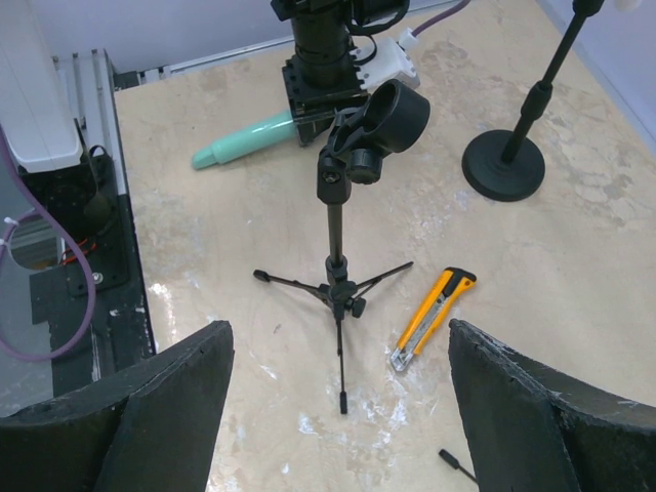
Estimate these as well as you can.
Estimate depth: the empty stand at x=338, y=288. 15.3 inches from the camera.
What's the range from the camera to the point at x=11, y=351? It's about 20.3 inches away.
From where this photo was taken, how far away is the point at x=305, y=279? 21.5 inches or so.
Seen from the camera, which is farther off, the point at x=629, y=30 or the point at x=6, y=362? I think the point at x=629, y=30.
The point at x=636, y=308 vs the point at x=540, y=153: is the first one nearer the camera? Yes.
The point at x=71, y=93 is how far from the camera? I'd estimate 27.0 inches.
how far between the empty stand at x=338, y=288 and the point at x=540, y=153 Best guess: 14.9 inches.
